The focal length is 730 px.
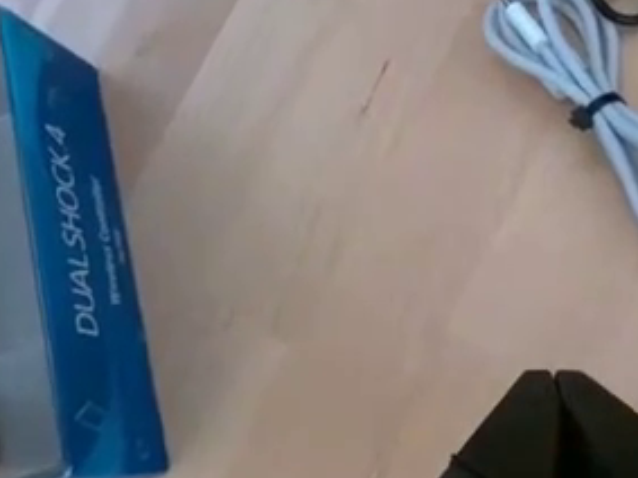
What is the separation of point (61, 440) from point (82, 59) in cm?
16.6

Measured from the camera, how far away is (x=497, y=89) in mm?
261

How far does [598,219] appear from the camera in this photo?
232 mm

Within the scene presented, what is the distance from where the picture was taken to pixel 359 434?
0.820 ft

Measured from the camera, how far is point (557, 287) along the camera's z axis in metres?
0.233

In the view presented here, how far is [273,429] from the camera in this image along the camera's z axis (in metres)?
0.264

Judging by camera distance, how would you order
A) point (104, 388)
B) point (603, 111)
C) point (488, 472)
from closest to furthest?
point (488, 472) → point (603, 111) → point (104, 388)

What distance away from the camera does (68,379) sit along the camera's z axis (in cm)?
24.7

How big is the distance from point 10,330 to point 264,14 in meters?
0.154

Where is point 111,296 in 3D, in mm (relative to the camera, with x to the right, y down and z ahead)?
(-72, 21, 284)

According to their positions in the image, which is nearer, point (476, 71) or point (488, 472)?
point (488, 472)

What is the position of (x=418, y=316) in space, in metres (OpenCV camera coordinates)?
(0.035, 0.027, 0.251)

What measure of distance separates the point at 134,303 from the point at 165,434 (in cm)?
5.1

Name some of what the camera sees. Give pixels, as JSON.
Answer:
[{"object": "white bundled cable", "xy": [612, 116]}]

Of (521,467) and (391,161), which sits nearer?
(521,467)

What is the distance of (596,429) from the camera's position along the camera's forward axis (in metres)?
0.079

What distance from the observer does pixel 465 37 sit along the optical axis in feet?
0.893

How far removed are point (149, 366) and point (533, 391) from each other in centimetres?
21.5
